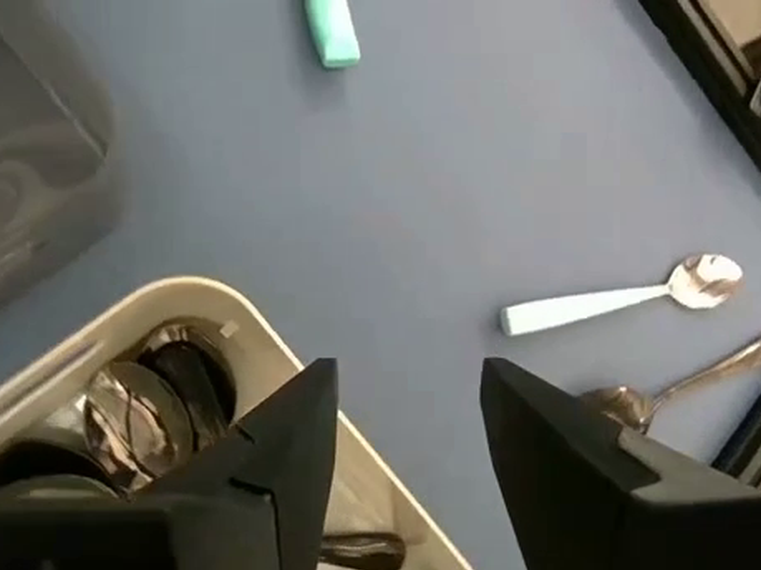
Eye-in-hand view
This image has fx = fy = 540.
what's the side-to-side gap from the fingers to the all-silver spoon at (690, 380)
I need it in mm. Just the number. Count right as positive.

168

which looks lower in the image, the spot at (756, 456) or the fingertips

the spot at (756, 456)

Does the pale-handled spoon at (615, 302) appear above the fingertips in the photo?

yes

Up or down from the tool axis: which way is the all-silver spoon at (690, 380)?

down

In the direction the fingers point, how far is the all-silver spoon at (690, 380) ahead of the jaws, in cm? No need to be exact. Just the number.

17

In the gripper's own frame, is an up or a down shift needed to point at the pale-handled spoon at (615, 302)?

down

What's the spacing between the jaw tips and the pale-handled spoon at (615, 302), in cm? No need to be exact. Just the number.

22

